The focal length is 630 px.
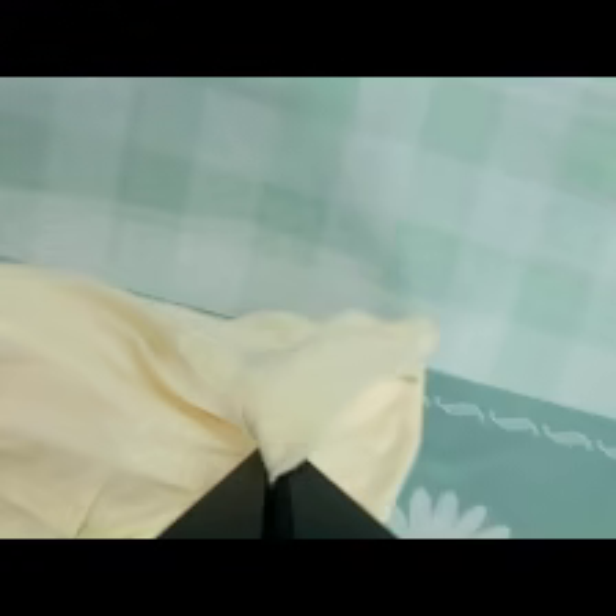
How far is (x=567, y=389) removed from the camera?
40.1 cm

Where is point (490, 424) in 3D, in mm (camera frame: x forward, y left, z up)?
(404, -144, -53)

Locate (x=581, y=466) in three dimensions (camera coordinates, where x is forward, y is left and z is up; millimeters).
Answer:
(413, -205, -81)

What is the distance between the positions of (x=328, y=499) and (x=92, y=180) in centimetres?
27.2

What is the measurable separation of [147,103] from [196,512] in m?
0.28

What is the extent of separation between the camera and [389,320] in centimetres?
38.7

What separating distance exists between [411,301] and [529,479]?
14.5 cm

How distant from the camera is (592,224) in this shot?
1.235 ft

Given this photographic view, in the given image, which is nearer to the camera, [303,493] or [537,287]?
[303,493]

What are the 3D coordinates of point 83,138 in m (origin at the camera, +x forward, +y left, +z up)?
(0.355, 0.103, 0.115)

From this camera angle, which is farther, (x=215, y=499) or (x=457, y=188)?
(x=457, y=188)

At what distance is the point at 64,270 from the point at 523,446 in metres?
0.31

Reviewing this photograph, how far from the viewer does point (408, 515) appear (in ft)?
1.37

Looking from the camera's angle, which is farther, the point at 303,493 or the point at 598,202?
the point at 598,202

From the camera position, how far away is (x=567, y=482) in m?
0.41

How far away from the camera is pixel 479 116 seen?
1.180 feet

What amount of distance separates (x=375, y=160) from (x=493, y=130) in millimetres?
69

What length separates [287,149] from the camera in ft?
1.18

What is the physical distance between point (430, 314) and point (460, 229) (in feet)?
0.18

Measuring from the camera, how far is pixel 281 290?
15.00 inches

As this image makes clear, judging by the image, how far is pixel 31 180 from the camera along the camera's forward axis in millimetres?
359
